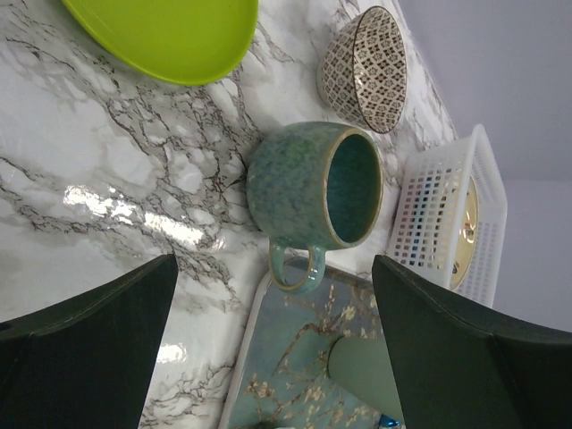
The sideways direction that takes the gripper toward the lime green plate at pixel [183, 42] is left.
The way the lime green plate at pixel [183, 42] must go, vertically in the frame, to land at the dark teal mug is down.
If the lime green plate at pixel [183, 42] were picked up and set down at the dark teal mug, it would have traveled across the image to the right.
